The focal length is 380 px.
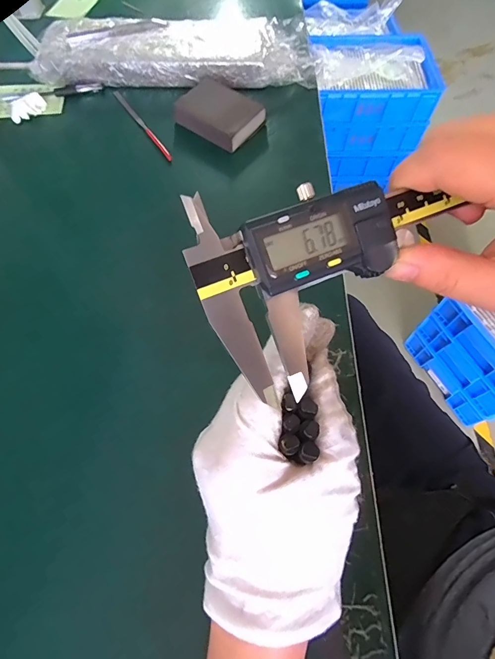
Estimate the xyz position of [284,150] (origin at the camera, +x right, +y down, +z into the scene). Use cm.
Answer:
(4.6, -22.1, 46.5)

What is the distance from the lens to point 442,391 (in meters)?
1.06

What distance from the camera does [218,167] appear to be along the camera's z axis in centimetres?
44.8

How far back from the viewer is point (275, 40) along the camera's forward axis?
0.50 meters

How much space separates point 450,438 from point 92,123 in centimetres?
64.0

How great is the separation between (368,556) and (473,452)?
28.9 centimetres

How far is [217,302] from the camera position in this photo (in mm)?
141

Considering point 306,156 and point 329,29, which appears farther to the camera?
point 329,29

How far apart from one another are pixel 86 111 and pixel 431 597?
25.99 inches

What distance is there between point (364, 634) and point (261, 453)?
0.21 m

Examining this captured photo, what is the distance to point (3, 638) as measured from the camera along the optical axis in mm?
392

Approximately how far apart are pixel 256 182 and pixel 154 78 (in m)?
0.22

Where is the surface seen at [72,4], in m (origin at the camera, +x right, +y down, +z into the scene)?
(-0.276, -0.512, 0.595)

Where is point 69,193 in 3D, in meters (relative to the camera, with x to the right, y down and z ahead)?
(-0.252, -0.192, 0.535)

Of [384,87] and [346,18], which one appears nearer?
[384,87]

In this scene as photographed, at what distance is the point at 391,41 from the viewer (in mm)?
1121

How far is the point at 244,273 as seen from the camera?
14.3cm

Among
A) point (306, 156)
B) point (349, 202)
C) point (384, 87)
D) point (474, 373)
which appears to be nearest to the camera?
point (349, 202)

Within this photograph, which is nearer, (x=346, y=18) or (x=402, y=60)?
(x=402, y=60)

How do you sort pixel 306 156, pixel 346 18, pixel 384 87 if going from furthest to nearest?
pixel 346 18 > pixel 384 87 > pixel 306 156

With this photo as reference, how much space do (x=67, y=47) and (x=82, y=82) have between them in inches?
1.61

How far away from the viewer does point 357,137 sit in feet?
3.83

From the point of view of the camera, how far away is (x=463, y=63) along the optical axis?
64.58 inches
